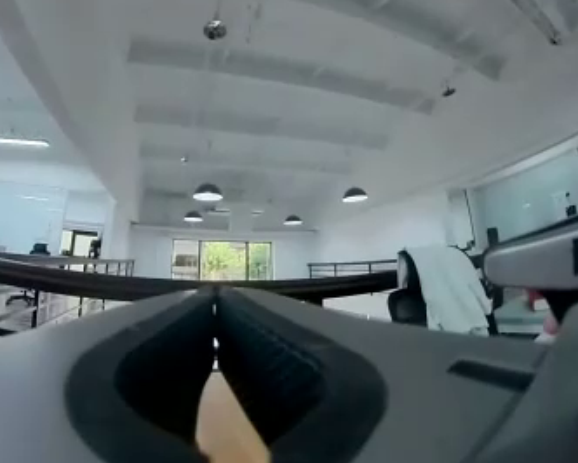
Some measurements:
Input: For the surface at (174, 107) and the surface at (220, 209), whose distance to the camera is larger?
Output: surface at (220, 209)
Input: Report the depth value at the surface at (42, 54). Give it in feet.
Output: 2.7
Input: Okay, the surface at (387, 79) versus the surface at (133, 94): which one's closer to the camera?
Output: surface at (133, 94)
Input: I'd like the distance from the camera to the surface at (201, 150). Give it in feet.
Output: 16.9
Input: Estimate the real-world distance between the surface at (220, 209) and the surface at (25, 124). Give it in feet.
Output: 16.3
